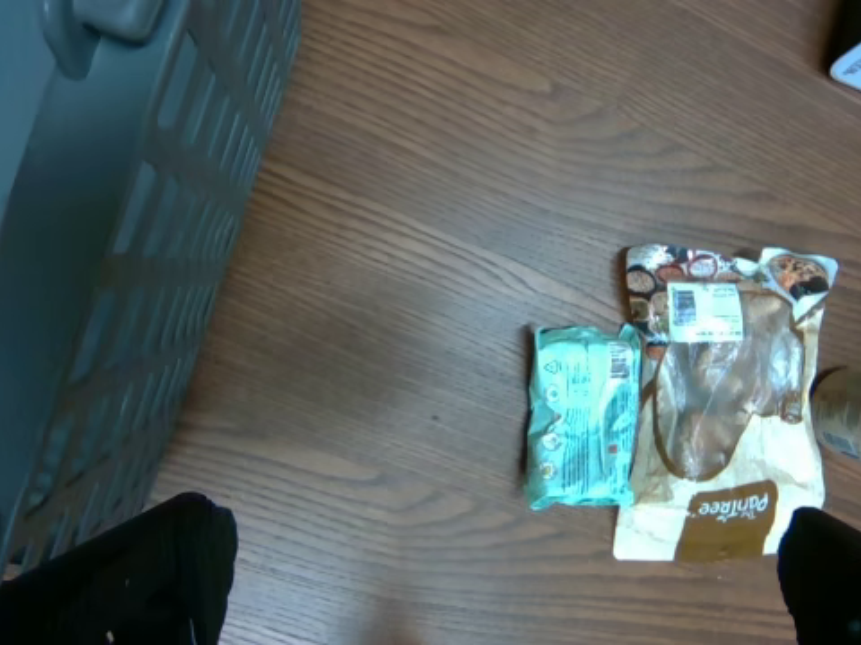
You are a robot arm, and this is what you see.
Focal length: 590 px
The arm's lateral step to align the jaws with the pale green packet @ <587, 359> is 5.4 cm to the right.
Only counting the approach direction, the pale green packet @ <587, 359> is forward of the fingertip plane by 26.2 cm.
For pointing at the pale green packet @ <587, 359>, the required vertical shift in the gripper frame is down.
